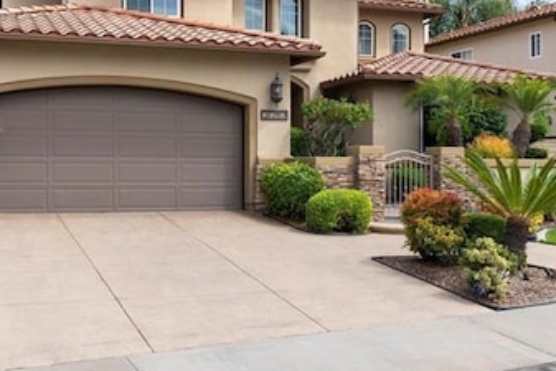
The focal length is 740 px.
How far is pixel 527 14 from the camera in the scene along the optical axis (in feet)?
95.0

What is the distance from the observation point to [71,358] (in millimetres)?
6870

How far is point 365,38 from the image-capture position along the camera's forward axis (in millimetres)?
26544

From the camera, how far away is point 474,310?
30.7 feet

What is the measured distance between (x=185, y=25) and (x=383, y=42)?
37.8 ft

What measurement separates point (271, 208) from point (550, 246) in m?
5.43

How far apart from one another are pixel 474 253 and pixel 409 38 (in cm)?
1854

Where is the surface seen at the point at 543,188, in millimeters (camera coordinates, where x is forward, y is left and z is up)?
(10631, -3630, -38)

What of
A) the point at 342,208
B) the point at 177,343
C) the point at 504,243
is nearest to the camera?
the point at 177,343

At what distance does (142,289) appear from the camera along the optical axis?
9458 mm

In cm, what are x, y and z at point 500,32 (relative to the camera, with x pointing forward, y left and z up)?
(3084, -893, 622)

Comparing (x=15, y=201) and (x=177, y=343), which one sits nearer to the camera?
(x=177, y=343)

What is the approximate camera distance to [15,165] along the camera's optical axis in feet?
47.8

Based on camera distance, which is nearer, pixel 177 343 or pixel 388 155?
pixel 177 343

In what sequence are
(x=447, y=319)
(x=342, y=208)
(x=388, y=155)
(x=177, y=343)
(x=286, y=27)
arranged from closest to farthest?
(x=177, y=343) < (x=447, y=319) < (x=342, y=208) < (x=388, y=155) < (x=286, y=27)

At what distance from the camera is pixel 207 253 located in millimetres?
11819

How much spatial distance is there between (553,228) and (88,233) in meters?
9.30

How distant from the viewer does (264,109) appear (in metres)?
16.6

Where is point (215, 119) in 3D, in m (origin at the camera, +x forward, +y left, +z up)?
(16.41, 1.41, 1.48)

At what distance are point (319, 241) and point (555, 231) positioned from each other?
4880 millimetres

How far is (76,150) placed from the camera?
15.0m

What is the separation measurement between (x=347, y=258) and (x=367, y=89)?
1029 centimetres
